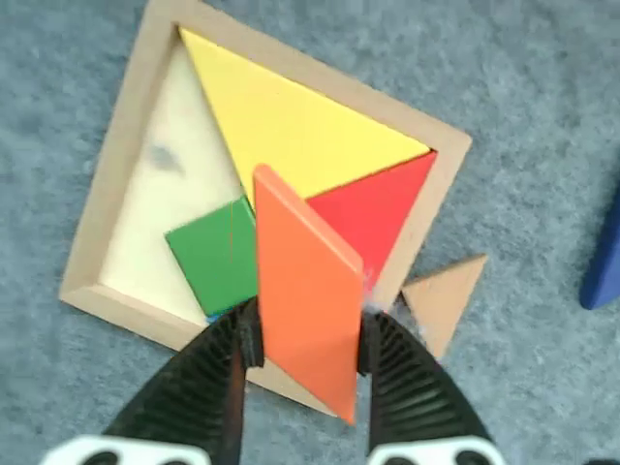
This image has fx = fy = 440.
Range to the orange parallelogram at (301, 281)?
10.9 centimeters
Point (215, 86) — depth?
15.4 centimeters
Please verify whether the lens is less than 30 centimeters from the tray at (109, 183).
Yes
